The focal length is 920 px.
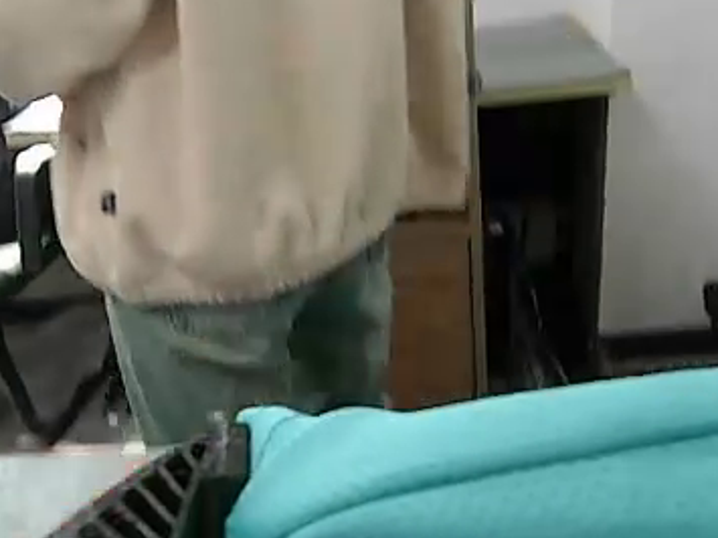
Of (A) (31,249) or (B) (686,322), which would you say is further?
(B) (686,322)

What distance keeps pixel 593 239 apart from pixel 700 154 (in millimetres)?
259

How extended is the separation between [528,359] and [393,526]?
74.47 inches

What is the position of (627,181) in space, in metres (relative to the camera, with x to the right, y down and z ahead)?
(0.534, -0.175, 1.880)

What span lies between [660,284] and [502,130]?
45.5 centimetres

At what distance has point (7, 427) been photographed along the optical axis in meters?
1.89

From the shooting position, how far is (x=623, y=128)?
1.85 metres

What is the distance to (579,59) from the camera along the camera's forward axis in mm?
1759

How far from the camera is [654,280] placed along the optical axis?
194.7 centimetres

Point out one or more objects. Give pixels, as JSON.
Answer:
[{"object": "teal shirt", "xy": [644, 498]}]

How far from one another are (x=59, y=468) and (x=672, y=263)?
152.2 cm

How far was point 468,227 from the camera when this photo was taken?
129.7 cm

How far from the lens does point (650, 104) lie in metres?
1.82

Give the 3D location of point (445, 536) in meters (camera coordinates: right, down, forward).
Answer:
(0.010, 0.030, 0.102)

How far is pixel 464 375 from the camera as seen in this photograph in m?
1.39

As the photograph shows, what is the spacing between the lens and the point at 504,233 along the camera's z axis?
1.97 meters
